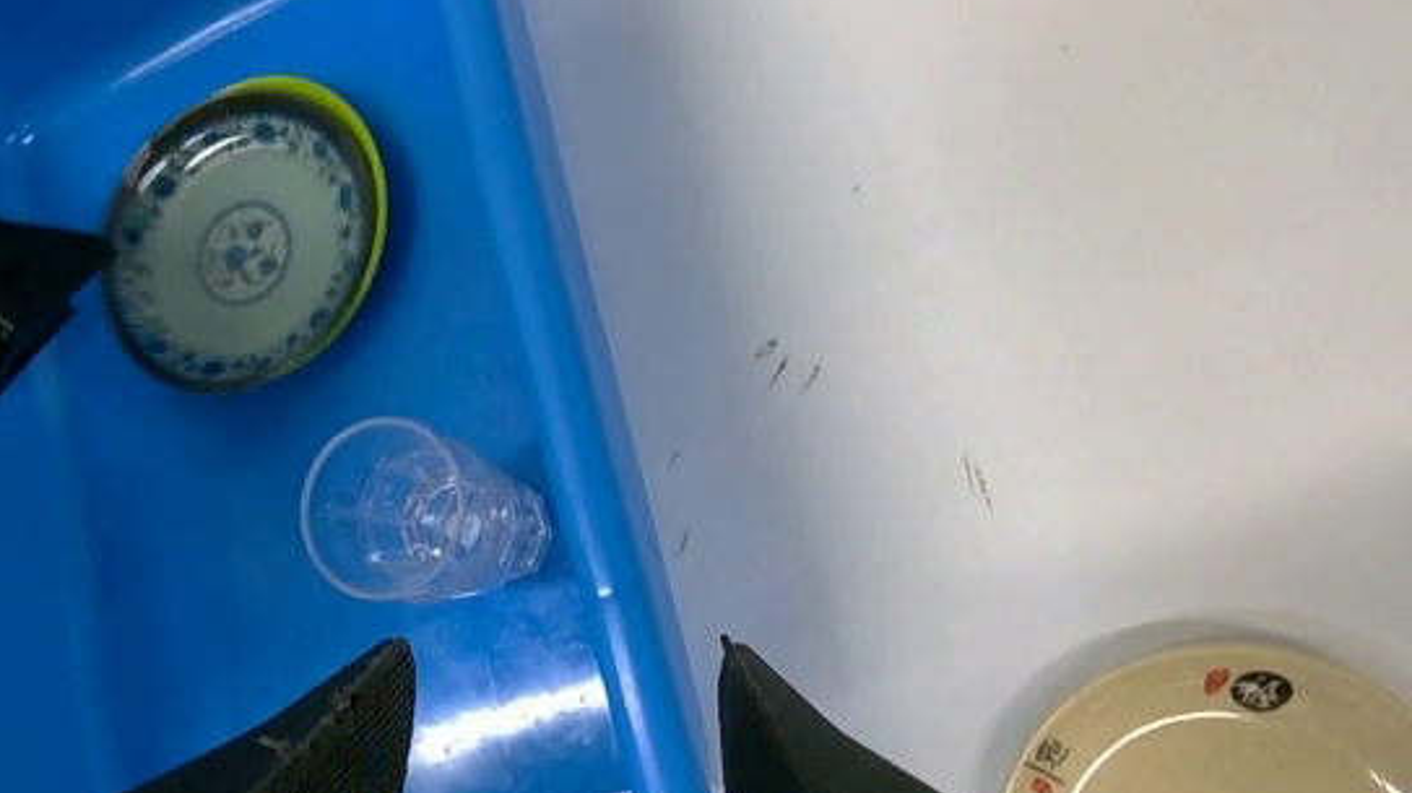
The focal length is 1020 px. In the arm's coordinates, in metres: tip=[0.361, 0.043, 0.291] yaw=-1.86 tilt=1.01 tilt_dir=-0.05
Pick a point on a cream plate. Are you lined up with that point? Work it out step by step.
Cream plate: pixel (1236, 737)
Where the gripper would land if lowered straight down: (839, 647)
Error right in the image: about 0.137 m
Error up in the image: about -0.030 m
Image right, in the arm's axes = (cos(yaw), sin(yaw)) = (cos(-1.86), sin(-1.86)) = (-0.285, -0.958)
Image up, in the arm's axes = (-sin(yaw), cos(yaw)) = (0.958, -0.285)
Move = error right * image right + error up * image up = 0.137 * (-0.285, -0.958) + (-0.030) * (0.958, -0.285) = (-0.068, -0.123) m
Target = tip + move = (0.361, 0.043) + (-0.068, -0.123) = (0.293, -0.080) m
Distance to move = sqrt((-0.068)^2 + (-0.123)^2) = 0.141 m
Lined up (within 0.02 m)? 0.141 >= 0.02, so no
